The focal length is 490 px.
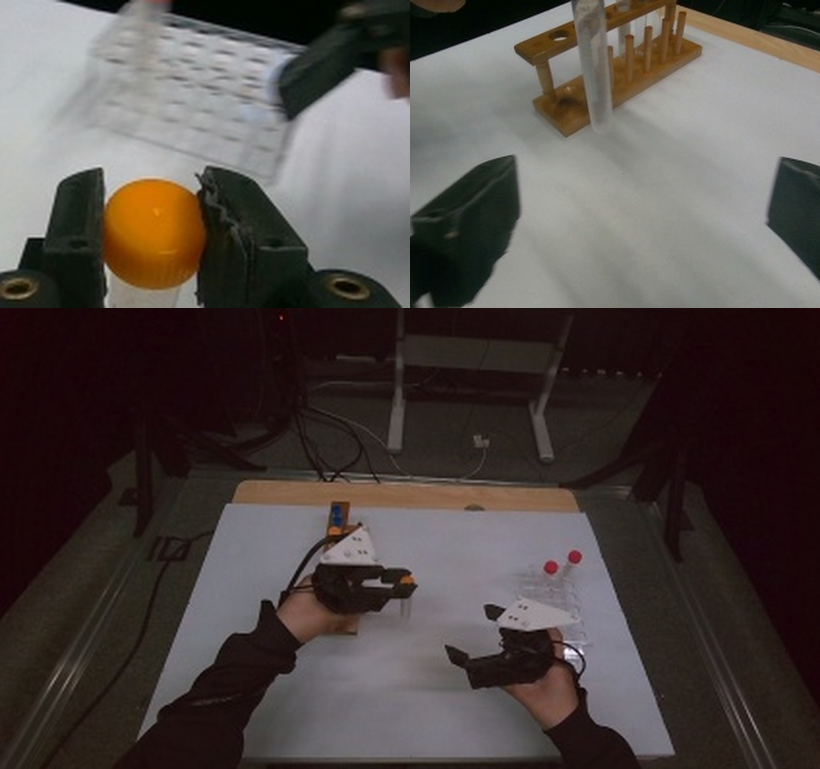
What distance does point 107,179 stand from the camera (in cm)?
35.9

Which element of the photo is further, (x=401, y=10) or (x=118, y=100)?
(x=118, y=100)

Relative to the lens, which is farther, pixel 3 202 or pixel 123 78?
pixel 123 78

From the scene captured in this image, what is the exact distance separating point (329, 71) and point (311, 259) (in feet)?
0.504

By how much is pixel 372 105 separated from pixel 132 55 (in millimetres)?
232

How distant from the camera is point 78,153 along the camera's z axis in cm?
37.4

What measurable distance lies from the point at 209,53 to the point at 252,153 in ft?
0.272

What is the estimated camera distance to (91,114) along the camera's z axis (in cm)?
41.1

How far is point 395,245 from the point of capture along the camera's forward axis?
359 millimetres

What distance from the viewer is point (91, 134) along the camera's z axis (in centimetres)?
39.2

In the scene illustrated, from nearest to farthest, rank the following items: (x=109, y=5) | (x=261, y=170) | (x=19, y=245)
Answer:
(x=19, y=245), (x=261, y=170), (x=109, y=5)

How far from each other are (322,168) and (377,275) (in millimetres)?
98

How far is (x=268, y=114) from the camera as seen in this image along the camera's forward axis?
15.21 inches

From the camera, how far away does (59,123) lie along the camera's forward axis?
1.298ft

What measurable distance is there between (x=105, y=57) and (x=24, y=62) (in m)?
0.137

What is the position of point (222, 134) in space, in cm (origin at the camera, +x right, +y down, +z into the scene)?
(1.2, -1.5, 39.8)

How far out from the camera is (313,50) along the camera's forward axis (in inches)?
8.82

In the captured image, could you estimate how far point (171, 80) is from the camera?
1.271 feet

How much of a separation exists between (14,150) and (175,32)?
0.151 m

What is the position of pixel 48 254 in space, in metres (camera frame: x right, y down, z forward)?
(-0.023, 0.015, 0.071)

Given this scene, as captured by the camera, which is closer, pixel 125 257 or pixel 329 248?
pixel 125 257

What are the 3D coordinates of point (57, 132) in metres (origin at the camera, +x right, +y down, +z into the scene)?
(-0.119, -0.018, 0.387)

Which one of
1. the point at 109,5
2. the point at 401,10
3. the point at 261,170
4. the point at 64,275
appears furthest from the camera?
the point at 109,5
